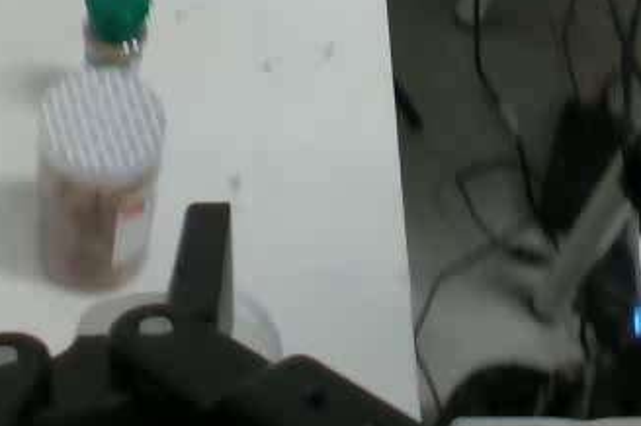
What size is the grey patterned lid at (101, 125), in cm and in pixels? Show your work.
Actual span ≈ 6.1 cm
Edge pixels: (40, 125), (163, 125)
Span in pixels = 163 − 40 = 123 px
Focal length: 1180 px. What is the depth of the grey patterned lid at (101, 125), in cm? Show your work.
Distance from the camera = focal length × actual span / span in pixels = 1180 × 6.1 / 123 = 58.5 cm
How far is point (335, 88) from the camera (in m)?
0.801
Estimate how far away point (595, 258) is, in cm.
130.3
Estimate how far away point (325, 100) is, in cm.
79.2
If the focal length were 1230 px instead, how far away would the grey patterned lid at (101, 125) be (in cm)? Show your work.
Distance from the camera = focal length × actual span / span in pixels = 1230 × 6.1 / 123 = 61.0 cm
